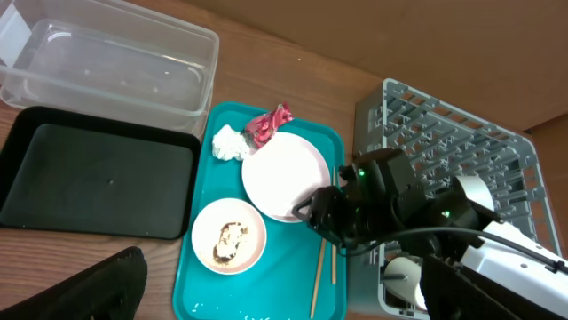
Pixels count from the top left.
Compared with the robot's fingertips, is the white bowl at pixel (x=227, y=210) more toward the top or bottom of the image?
Top.
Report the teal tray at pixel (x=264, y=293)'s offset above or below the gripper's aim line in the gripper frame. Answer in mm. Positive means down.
349
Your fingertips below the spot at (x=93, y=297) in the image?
No.
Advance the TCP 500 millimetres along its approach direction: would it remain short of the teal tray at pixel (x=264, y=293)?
No.
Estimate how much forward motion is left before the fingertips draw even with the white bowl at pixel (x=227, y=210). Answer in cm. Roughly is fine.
33
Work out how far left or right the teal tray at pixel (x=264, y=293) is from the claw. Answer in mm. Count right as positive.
-34
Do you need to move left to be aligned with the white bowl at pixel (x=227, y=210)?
Yes.
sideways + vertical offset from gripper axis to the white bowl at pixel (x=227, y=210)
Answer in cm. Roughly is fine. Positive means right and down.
(-10, 22)
